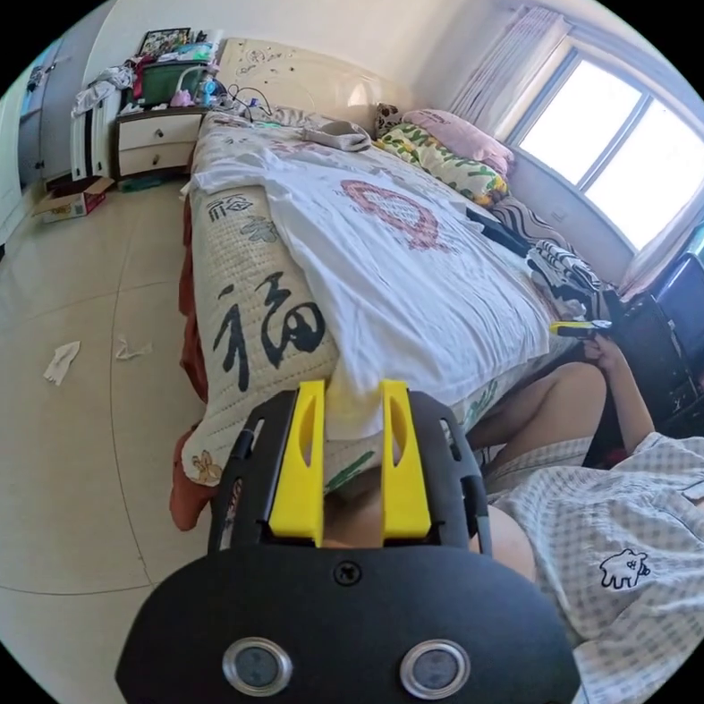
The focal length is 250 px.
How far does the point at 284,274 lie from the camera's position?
217mm

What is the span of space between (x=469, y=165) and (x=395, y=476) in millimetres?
1844

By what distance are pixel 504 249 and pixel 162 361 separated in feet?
3.75

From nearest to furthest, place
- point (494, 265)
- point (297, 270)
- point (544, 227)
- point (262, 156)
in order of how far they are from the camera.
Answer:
1. point (297, 270)
2. point (262, 156)
3. point (494, 265)
4. point (544, 227)

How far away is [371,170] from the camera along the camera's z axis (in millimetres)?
704

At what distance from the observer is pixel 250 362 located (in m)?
0.18

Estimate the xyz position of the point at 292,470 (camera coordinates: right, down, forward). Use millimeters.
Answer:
(-19, 37, 73)

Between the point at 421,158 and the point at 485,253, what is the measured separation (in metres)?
1.26

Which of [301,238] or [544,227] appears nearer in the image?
[301,238]

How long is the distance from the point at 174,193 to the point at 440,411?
67.61 inches

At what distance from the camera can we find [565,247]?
1086mm

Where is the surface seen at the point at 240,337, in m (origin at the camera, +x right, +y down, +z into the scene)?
(-0.087, -0.012, 0.186)

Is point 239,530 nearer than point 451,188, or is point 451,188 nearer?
point 239,530

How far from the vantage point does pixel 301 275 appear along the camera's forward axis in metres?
0.22

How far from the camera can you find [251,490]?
0.07 metres

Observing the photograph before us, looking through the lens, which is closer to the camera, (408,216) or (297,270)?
(297,270)

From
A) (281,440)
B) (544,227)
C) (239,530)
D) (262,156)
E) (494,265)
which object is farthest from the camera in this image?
(544,227)

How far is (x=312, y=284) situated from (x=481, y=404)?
11.33 inches

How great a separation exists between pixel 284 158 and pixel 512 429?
913 mm

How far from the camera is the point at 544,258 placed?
0.63m

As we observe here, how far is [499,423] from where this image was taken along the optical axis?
565 mm

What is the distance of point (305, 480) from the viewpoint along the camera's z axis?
0.07 m

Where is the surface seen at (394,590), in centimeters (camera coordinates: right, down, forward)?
(0.9, 4.9, 3.7)
